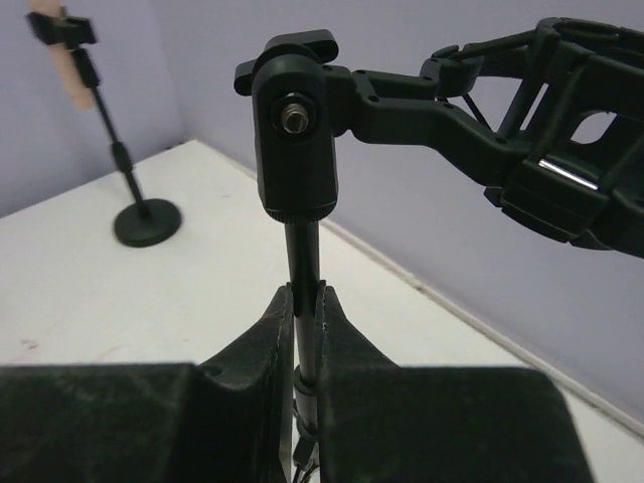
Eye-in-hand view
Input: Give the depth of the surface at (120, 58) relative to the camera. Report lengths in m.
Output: 0.733 m
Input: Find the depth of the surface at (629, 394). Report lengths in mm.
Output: 423 mm
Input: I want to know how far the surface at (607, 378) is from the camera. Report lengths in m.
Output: 0.433 m
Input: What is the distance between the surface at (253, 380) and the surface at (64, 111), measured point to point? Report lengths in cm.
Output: 83.2 cm
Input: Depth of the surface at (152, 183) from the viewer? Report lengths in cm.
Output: 74.6 cm
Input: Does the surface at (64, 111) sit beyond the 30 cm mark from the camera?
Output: yes
